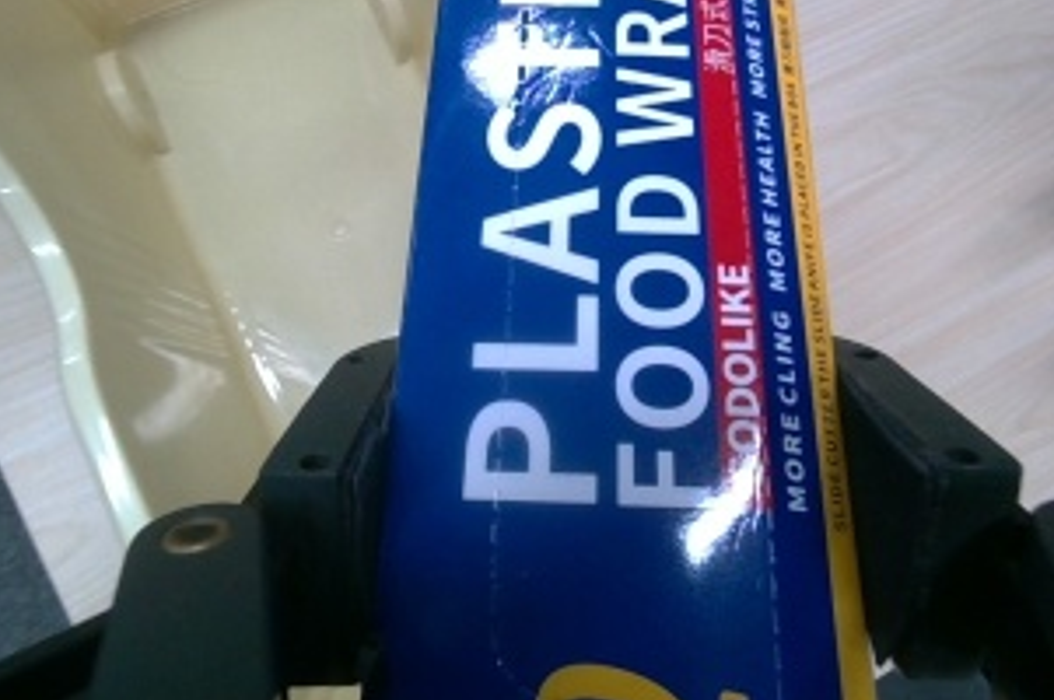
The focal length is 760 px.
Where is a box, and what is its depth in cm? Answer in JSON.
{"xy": [621, 614], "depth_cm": 7.9}
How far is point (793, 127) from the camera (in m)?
0.10
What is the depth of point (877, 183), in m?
0.42
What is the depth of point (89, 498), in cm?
35.5
